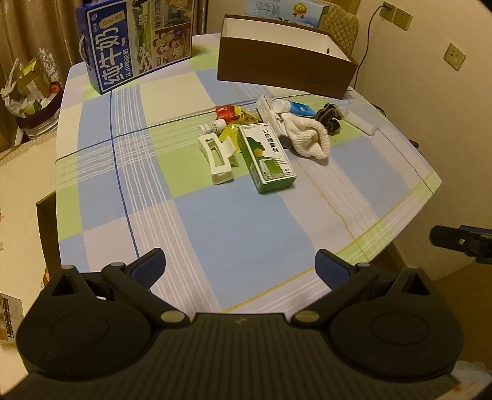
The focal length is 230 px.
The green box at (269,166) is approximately 63 mm in width.
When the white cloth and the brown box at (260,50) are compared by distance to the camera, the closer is the white cloth.
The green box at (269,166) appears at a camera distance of 336 mm.
